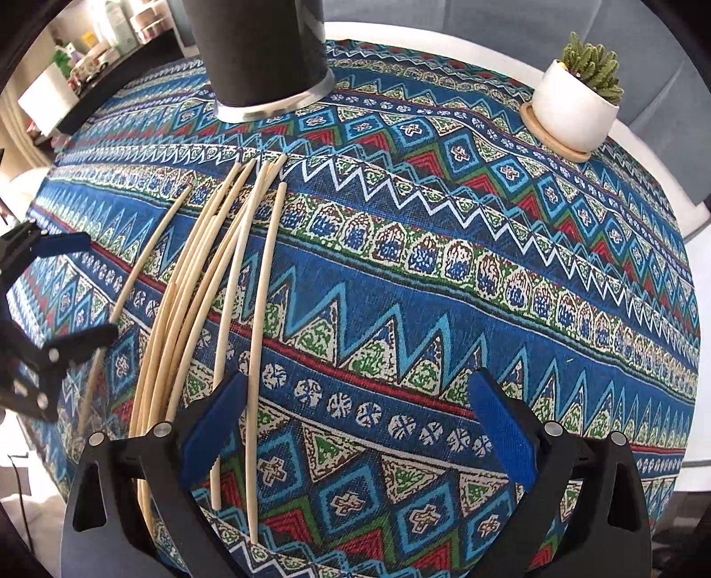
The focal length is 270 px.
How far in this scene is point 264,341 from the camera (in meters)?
0.12

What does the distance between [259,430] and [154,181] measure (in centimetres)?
19.8

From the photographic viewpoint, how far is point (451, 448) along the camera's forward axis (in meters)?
0.10

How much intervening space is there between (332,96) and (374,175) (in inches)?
4.26

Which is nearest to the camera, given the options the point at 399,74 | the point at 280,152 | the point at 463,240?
the point at 463,240

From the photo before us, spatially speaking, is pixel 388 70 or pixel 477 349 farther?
pixel 388 70

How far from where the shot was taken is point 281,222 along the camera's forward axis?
0.14 metres

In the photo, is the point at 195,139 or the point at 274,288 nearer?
the point at 274,288

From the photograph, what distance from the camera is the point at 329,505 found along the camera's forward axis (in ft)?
0.31

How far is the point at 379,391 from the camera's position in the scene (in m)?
0.11

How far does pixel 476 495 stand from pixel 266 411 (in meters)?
0.11

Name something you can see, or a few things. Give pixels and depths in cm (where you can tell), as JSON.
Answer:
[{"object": "dark cup", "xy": [262, 49]}, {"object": "chopsticks", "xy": [200, 285], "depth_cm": 12.7}, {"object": "patterned counter", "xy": [445, 276], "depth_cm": 12.9}]

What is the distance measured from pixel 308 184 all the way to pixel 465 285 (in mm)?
103

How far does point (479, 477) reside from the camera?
97 millimetres

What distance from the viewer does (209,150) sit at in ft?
0.55

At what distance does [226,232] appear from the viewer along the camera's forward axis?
0.461 ft

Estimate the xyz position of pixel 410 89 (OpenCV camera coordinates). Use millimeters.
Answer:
(50, -184, 190)

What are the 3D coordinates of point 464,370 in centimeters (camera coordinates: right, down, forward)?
(5.0, 3.4, 11.5)
